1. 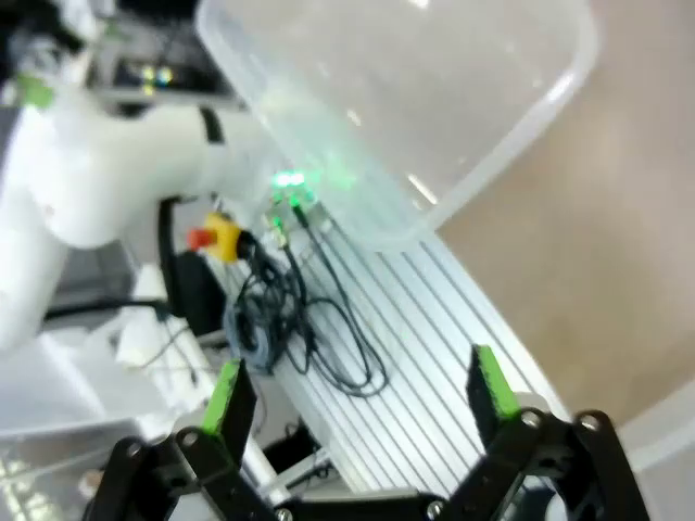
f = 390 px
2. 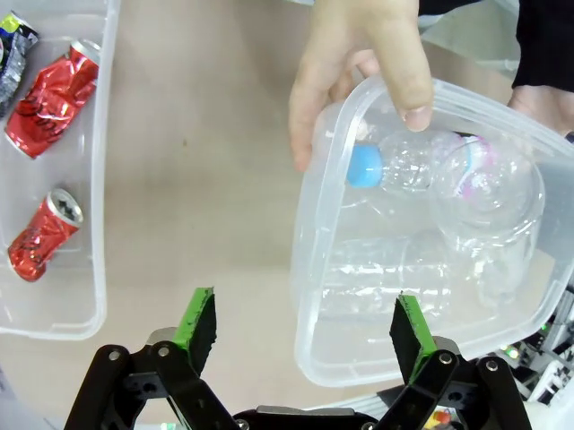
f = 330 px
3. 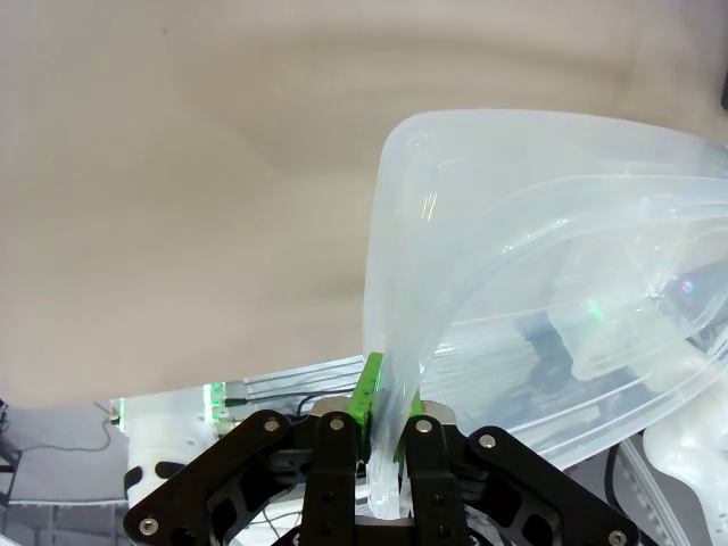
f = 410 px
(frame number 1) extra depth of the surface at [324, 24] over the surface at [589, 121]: 14cm
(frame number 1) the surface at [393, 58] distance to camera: 33cm
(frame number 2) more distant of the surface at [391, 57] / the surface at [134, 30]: the surface at [134, 30]
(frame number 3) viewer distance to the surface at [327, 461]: 9cm
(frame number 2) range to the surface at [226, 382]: 43cm
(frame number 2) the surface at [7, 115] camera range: 24cm
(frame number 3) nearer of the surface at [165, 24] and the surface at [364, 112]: the surface at [165, 24]
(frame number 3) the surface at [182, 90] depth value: 22cm
